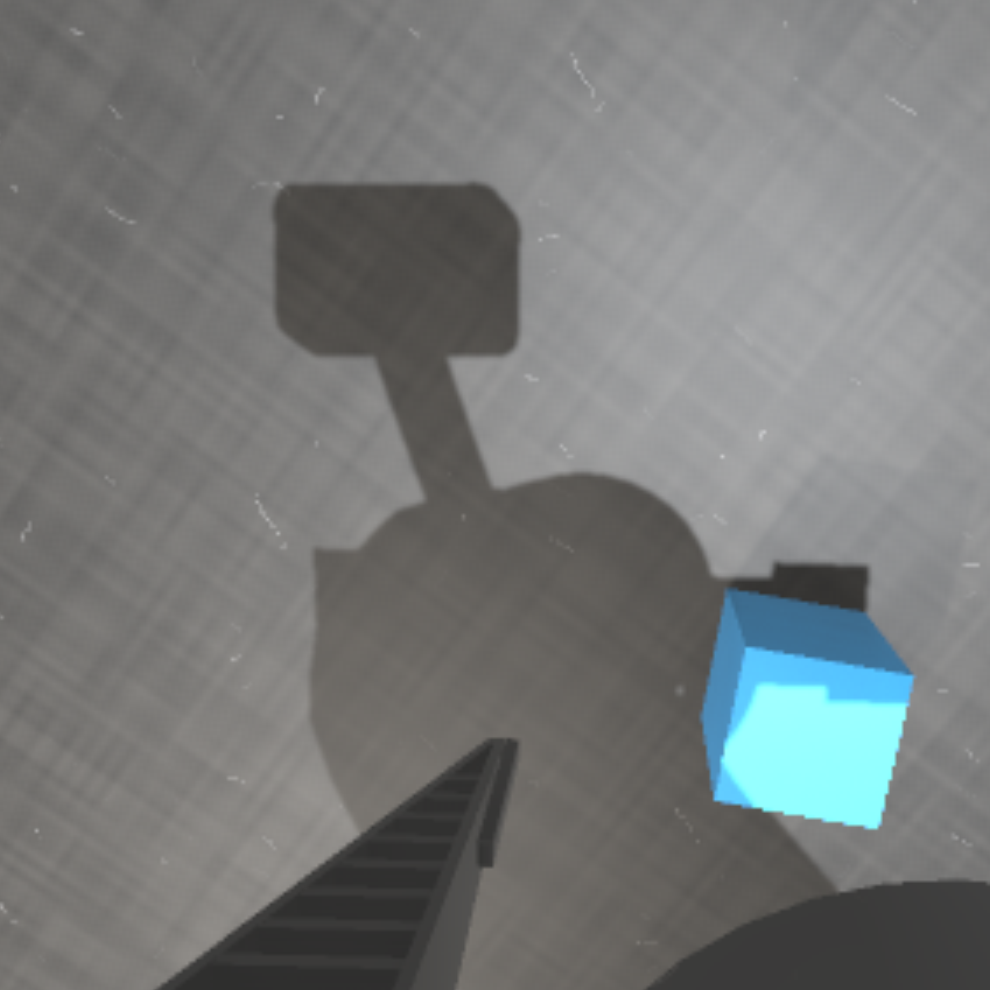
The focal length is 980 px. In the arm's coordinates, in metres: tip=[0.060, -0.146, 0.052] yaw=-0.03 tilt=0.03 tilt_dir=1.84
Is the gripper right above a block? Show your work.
Block: at (802, 708)
Spot straight below the gripper: (713, 558)
Offset right in the picture ≈ 0.020 m
Offset up in the picture ≈ -0.024 m
Picture right, in the arm's axes = (cos(yaw), sin(yaw)) = (cos(-0.03), sin(-0.03)) = (1.000, -0.030)
Picture up, in the arm's axes = (-sin(yaw), cos(yaw)) = (0.030, 1.000)
Move = offset right × picture right + offset up × picture up = 0.020 × (1.000, -0.030) + (-0.024) × (0.030, 1.000) = (0.019, -0.025) m
Target = tip + move = (0.060, -0.146) + (0.019, -0.025) = (0.079, -0.171) m
Length of the move = √(0.019² + (-0.025)²) = 0.031 m
Lined up (within 0.02 m)? 0.031 ≥ 0.02, so no
